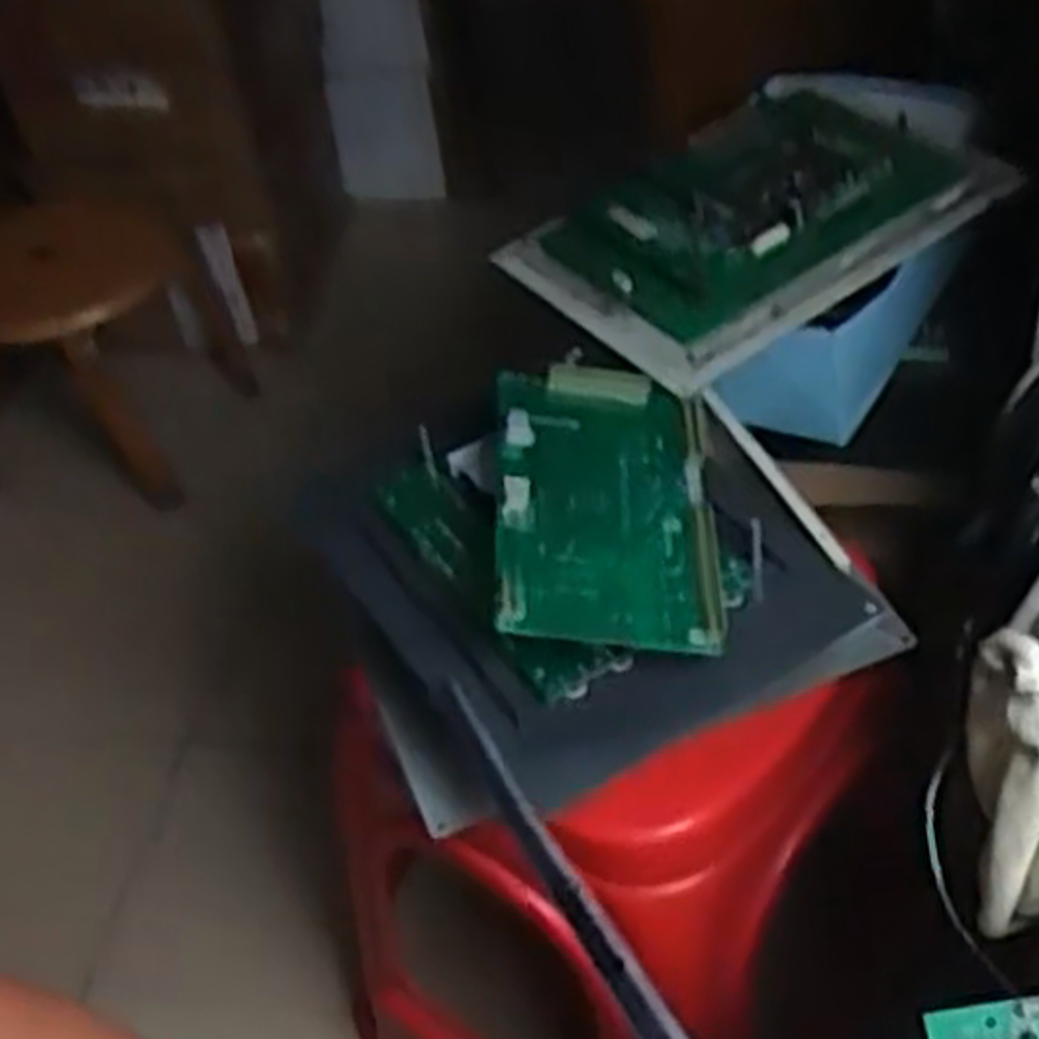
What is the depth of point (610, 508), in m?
0.781
